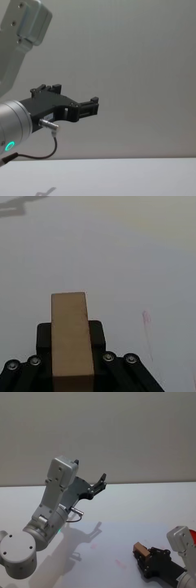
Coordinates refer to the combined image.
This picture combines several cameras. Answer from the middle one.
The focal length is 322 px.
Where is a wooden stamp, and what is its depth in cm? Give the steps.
Pixel: (70, 319)
Edges: (51, 346), (91, 343)
Apparent size = sqrt((91 - 51)**2 + (346 - 343)**2) = 40 px
Physical size ~ 1.8 cm
Depth = focal length * physical size / apparent size = 322 * 1.8 / 40 = 14.5 cm
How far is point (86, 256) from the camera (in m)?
0.231
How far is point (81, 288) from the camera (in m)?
0.209
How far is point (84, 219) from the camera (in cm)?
26.2
